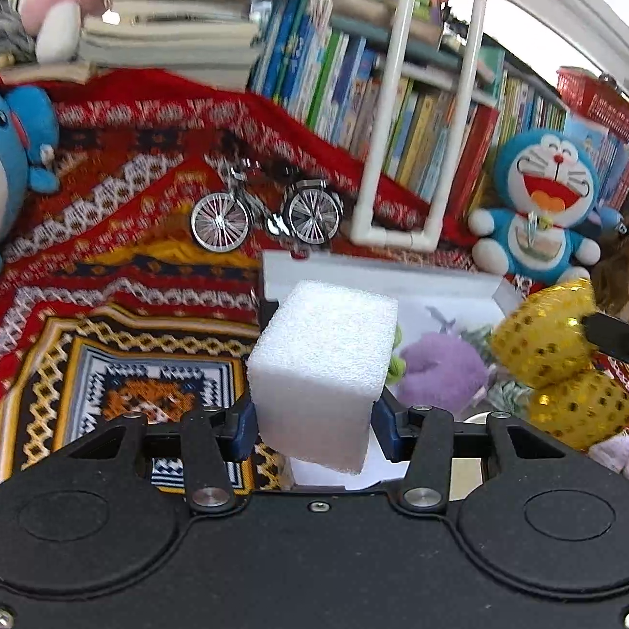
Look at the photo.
the white foam block at 317,366 how wide
I need it in mm.
~44 millimeters
wondering how long the white foam block at 317,366 is
I need it in mm.
~71 millimeters
Hey, which is nearer the camera, the white foam block at 317,366 or the blue cat plush at 545,177?
the white foam block
For this image, determine the depth of the model bicycle at 309,215. I need it in mm.
~415 millimeters
